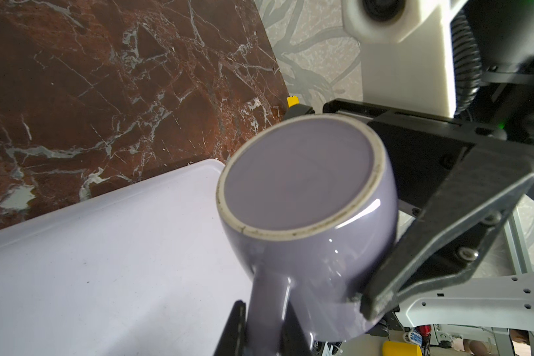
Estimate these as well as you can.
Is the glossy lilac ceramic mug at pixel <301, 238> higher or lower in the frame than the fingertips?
higher
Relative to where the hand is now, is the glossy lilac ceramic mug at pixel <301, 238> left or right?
right
